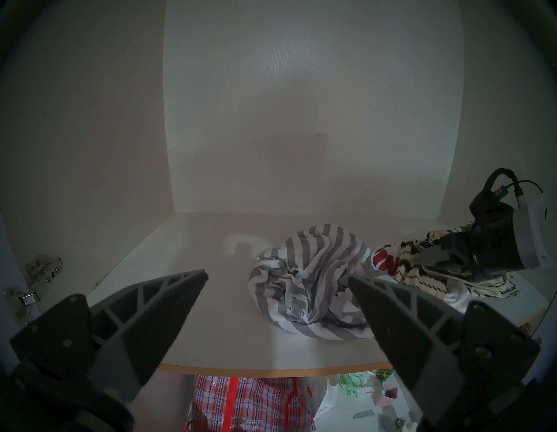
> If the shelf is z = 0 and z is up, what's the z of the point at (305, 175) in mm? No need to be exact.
136
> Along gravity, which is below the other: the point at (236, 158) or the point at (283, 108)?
point at (236, 158)
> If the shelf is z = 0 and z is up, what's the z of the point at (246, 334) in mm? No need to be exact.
0
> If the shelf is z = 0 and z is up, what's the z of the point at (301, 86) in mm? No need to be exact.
395
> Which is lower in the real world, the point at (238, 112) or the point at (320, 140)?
point at (320, 140)
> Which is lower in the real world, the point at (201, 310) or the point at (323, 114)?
point at (201, 310)
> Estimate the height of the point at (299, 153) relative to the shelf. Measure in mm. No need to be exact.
203
